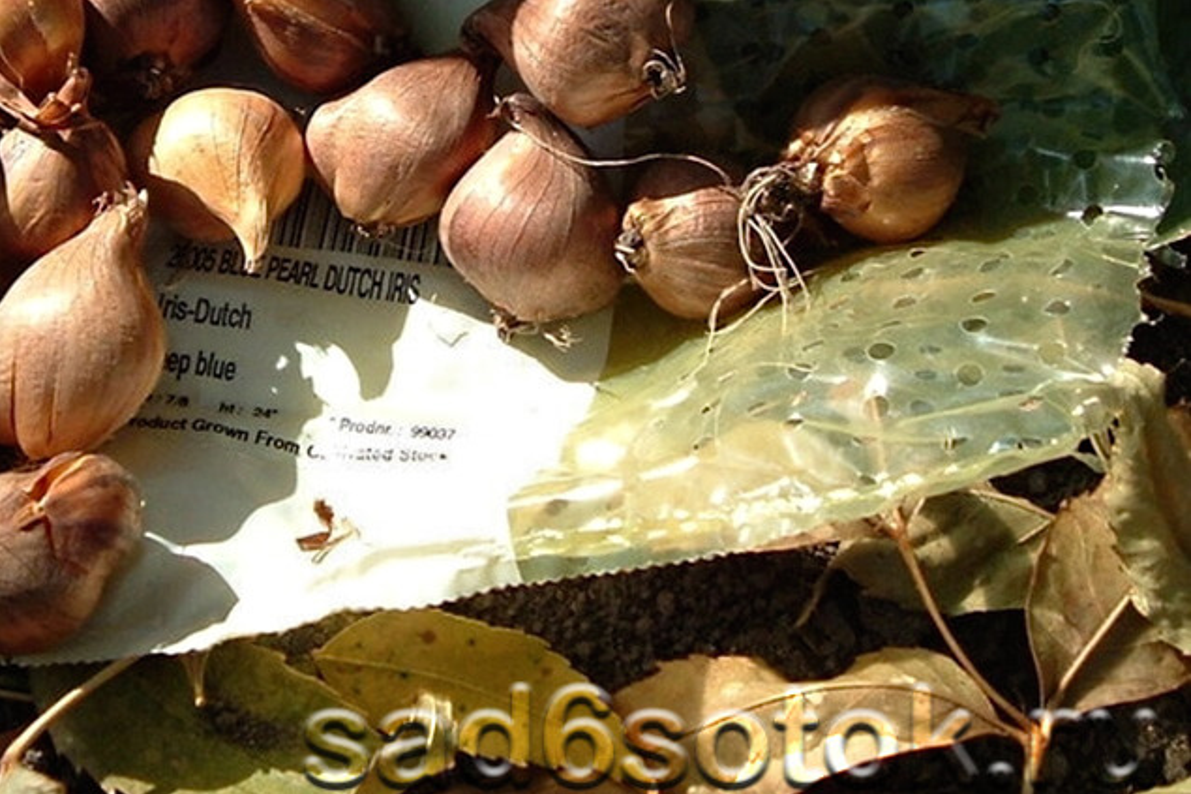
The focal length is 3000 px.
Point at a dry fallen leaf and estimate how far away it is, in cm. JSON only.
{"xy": [462, 680], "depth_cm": 39.6}
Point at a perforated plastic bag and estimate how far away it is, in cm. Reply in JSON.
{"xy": [524, 408], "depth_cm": 40.8}
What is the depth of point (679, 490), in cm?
38.2
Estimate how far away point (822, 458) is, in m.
0.376
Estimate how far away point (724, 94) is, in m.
0.410
